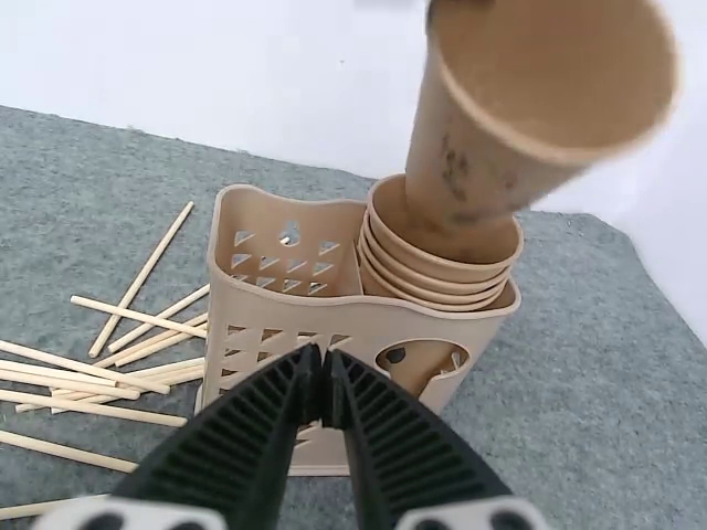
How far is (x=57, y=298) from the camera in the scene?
0.352 metres

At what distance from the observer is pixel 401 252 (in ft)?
0.687

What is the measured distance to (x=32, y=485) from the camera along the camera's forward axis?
260 mm

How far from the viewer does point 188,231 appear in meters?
0.445

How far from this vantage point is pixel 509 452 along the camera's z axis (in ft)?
1.189

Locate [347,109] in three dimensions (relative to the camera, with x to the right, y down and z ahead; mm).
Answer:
(-20, -175, 558)

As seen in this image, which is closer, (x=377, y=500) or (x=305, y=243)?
(x=377, y=500)

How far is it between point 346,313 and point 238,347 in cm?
5.1

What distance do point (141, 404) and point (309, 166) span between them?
0.357m

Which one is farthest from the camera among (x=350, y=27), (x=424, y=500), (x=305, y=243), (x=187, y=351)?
(x=350, y=27)

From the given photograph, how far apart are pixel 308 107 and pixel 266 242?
32.5cm

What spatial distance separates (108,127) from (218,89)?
0.125 metres

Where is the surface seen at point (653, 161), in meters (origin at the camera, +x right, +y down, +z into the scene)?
(0.377, -0.136, 0.654)

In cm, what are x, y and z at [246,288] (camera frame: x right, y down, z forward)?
(-4.6, 0.9, 19.6)

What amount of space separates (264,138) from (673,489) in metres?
0.507

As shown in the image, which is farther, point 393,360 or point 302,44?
point 302,44

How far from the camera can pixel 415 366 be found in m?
0.254

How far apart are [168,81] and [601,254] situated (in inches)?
21.34

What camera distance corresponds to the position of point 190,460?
8.7 cm

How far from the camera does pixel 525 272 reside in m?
0.551

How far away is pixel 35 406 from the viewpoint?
11.40 inches

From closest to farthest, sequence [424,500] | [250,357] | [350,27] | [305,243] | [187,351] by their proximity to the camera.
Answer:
[424,500] < [250,357] < [305,243] < [187,351] < [350,27]

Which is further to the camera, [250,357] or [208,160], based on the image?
[208,160]
